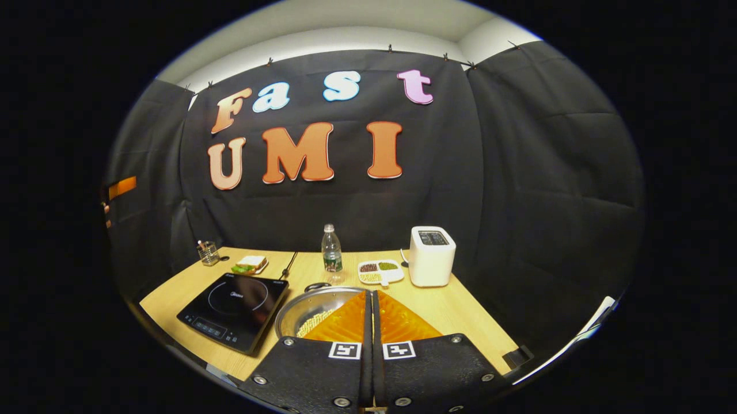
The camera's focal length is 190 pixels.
Q: Which is the far one, the steel pot seen at (305, 307) or the plastic bottle seen at (331, 253)? Tell me briefly.
A: It's the plastic bottle.
Q: Which is the far one, the plate seen at (261, 268) or the black induction cooktop seen at (236, 310)? Tell me briefly.
A: It's the plate.
Q: Which is the far one, the wooden table seen at (460, 313) or the white toaster seen at (432, 256)? Tell me briefly.
A: It's the white toaster.
Q: Which is the far one, the spot at pixel (302, 264) or the spot at pixel (313, 211)? Tell me briefly.
A: It's the spot at pixel (313, 211).
